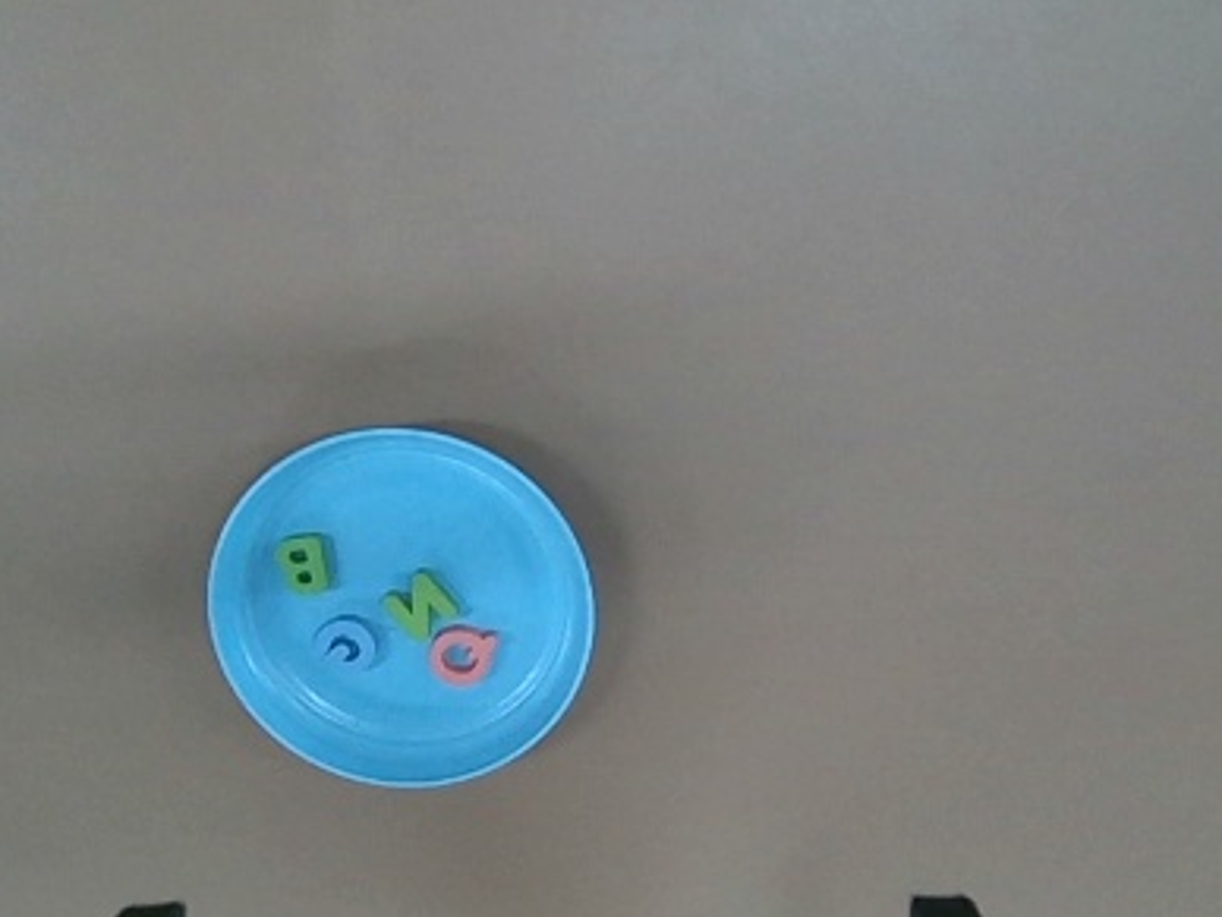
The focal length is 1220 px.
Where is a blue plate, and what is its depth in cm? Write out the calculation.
Pixel: (370, 502)
Endpoints: (209, 608), (593, 608)
Apparent size = 593 − 209 = 384 px
Physical size ≈ 19.7 cm
Depth = focal length × physical size ÷ apparent size = 1220 × 19.7 ÷ 384 = 62.6 cm
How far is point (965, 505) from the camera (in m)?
0.63
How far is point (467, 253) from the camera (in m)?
0.60
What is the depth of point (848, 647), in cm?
65.5
